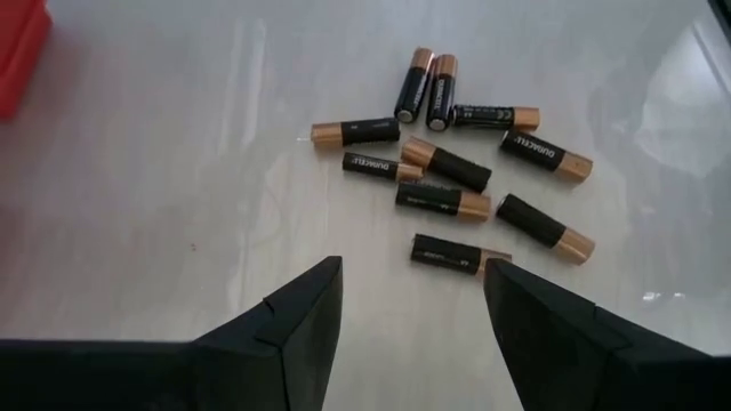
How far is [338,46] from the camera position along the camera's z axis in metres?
0.243

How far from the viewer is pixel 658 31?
0.257 m

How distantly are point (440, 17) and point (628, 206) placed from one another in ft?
0.559

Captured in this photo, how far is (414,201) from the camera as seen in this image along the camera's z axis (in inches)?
7.51

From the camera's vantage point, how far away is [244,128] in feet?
0.709

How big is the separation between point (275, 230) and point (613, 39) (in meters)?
0.260

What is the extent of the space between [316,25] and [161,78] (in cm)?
10.5

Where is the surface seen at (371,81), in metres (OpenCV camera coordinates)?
(0.002, -0.081, 0.232)

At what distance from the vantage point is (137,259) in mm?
185

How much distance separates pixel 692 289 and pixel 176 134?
0.291m

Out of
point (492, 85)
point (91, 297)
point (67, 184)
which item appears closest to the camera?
point (91, 297)

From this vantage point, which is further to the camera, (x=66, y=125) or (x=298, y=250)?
(x=66, y=125)

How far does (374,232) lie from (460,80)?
117mm

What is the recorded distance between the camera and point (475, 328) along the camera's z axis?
17.7 cm

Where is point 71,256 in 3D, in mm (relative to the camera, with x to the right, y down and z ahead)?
(-150, 23, 184)

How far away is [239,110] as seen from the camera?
22.1cm

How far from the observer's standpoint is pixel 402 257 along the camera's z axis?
18.9 centimetres

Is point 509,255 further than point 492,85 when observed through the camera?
No

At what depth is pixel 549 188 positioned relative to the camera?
0.206 meters

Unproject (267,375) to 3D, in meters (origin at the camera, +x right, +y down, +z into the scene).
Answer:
(-0.015, 0.025, 0.055)

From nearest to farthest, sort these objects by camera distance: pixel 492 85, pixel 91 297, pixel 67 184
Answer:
pixel 91 297 → pixel 67 184 → pixel 492 85

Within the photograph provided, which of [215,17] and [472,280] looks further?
[215,17]

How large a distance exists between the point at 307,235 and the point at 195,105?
10.9 centimetres
